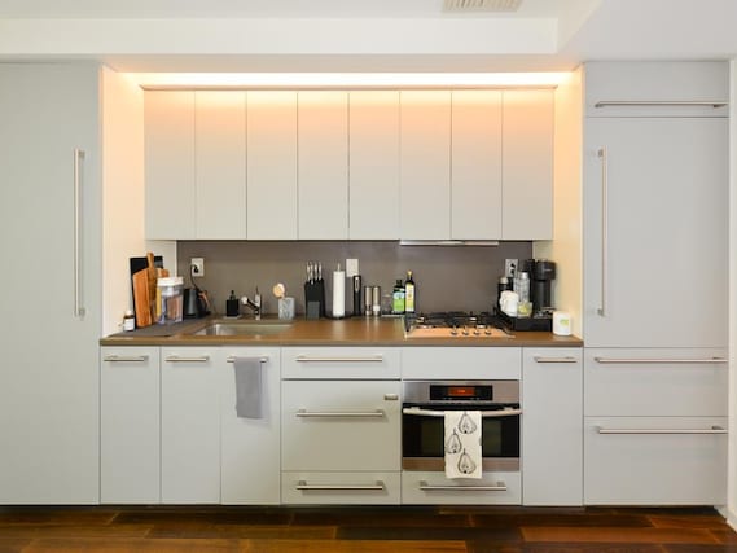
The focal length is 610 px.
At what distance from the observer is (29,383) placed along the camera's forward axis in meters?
2.90

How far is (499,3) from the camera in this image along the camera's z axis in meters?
2.60

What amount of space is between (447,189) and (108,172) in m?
1.75

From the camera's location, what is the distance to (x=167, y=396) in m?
2.92

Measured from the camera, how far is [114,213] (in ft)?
9.95

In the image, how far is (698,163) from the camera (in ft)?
9.51

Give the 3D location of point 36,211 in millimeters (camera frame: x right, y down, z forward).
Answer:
(-1566, -306, 2884)

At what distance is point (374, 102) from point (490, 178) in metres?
0.75

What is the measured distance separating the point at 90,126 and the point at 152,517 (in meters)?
1.89

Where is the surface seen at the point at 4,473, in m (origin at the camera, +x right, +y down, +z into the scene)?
(-1.73, 0.94, 2.91)

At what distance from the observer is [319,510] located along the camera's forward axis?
3.02 metres

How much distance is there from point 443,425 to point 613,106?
5.61ft

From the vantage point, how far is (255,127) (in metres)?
3.38

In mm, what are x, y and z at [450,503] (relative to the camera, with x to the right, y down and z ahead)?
(389, 1082, 2940)

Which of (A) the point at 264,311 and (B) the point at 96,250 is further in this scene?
(A) the point at 264,311

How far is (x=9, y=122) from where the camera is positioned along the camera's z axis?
2871 millimetres

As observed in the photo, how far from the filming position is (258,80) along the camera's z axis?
10.6ft

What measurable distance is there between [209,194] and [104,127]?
66 centimetres

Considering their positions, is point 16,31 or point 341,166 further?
point 341,166

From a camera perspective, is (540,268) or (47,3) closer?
(47,3)

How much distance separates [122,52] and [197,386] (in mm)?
1582
